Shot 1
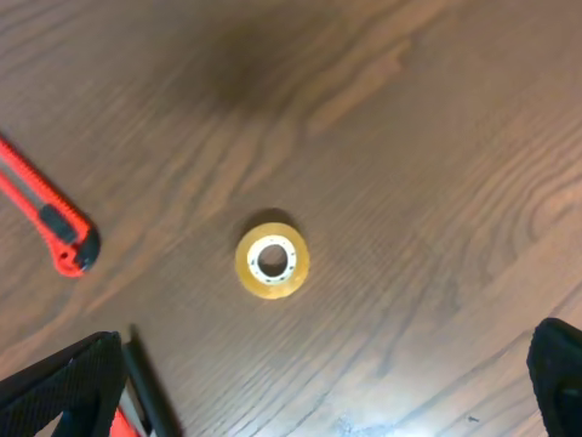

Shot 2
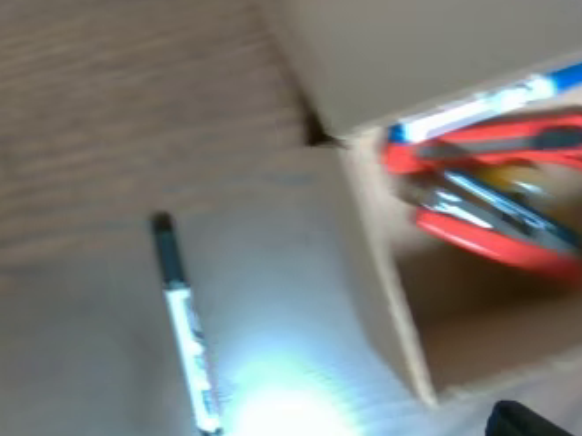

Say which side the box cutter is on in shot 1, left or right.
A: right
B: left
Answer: B
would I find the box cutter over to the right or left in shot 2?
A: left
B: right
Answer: B
